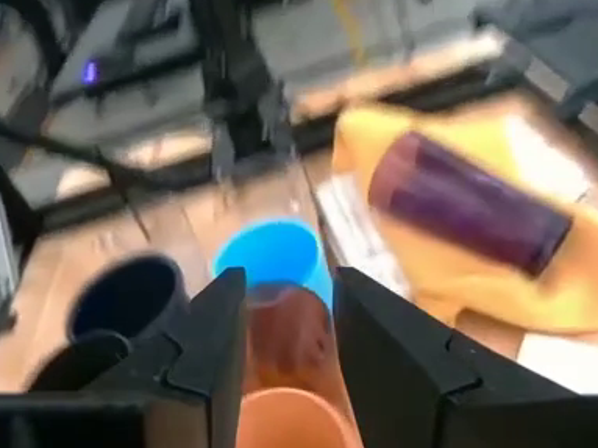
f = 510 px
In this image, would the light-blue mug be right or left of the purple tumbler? left
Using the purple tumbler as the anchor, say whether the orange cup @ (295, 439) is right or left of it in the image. left
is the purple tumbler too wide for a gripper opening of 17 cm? no
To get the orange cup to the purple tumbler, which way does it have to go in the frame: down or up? up
